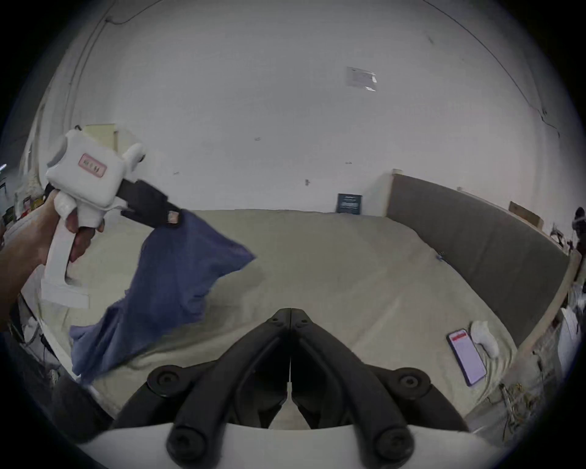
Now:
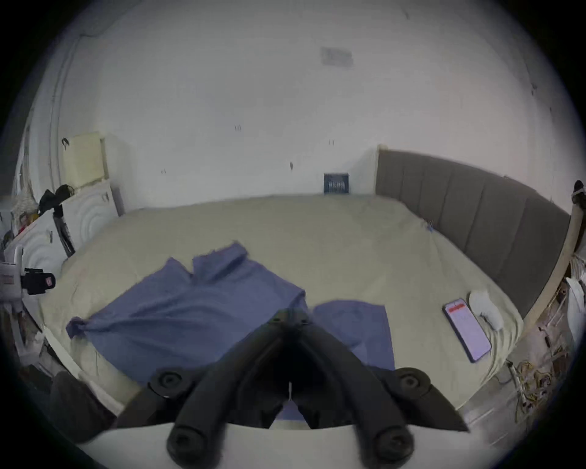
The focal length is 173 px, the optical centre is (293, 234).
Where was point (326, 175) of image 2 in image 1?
[340, 195]
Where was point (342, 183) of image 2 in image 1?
[355, 204]
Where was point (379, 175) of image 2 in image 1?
[391, 199]
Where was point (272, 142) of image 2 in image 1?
[289, 157]
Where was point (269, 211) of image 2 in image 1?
[284, 228]
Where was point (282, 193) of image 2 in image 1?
[295, 209]
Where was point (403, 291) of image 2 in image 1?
[413, 320]
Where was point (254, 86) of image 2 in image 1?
[276, 98]
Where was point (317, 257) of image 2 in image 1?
[334, 283]
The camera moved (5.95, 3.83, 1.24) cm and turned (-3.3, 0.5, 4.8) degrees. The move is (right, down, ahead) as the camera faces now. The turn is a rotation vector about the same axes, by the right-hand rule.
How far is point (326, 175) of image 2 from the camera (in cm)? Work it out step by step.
Same point in image 1: (340, 195)
Lens distortion: small
Without the rotation = (340, 195) rotated by (3.3, -0.5, -4.8) degrees = (335, 181)
Disparity in x = 335 - 326 = 9 px, too small to triangulate
Depth: about 113.0 cm
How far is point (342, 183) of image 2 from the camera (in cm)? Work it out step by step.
Same point in image 1: (355, 204)
Lens distortion: small
Without the rotation = (355, 204) rotated by (3.3, -0.5, -4.8) degrees = (351, 189)
Disparity in x = 351 - 342 = 9 px, too small to triangulate
Depth: about 115.4 cm
